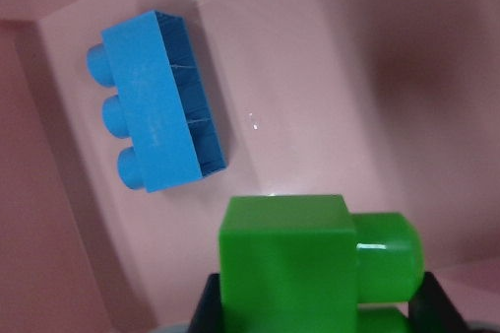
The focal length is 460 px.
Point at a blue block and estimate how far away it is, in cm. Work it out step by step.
Location: (159, 109)
Edge pixels: (128, 20), (177, 184)
Span in pixels = sqrt((177 - 128)^2 + (184 - 20)^2) = 171 px
True span: about 9.3 cm
Depth = focal length * true span / span in pixels = 460 * 9.3 / 171 = 25.0 cm
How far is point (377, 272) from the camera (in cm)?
13.1
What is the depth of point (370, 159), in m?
0.254
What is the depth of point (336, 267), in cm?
12.4
